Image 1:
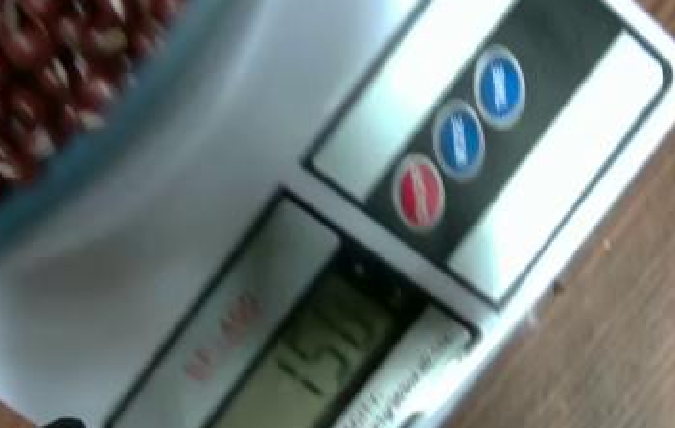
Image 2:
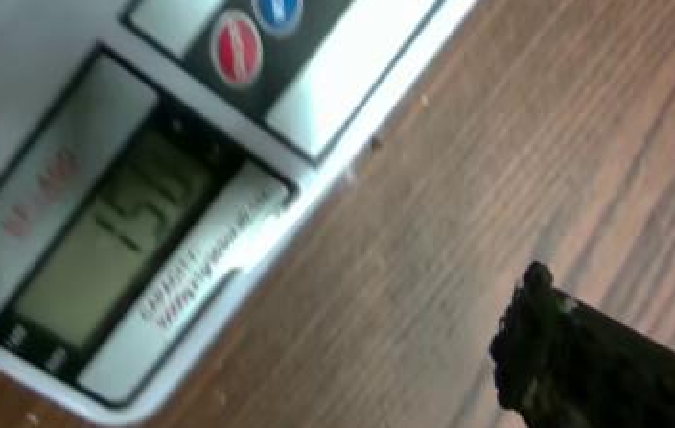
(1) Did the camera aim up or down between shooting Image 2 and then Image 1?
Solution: Up.
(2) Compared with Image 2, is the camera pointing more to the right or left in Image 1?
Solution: Left.
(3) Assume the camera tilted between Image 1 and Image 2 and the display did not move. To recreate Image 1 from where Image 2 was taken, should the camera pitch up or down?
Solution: Up.
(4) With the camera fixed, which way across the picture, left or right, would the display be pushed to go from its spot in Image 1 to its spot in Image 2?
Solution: Left.
